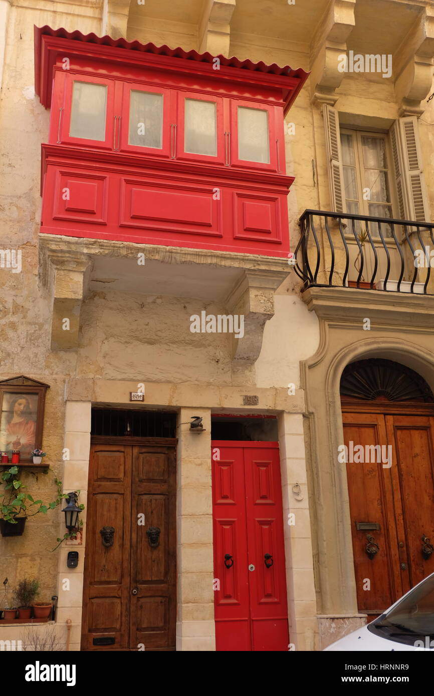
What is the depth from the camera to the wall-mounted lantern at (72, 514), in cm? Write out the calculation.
Edges: (69, 493), (75, 529)
Actual size across the line of sight: about 37.1 cm
Apparent size = sqrt((75 - 69)^2 + (529 - 493)^2) = 36 px
Focal length: about 640 px
Depth = focal length * actual size / apparent size = 640 * 37.1 / 36 = 659.6 cm
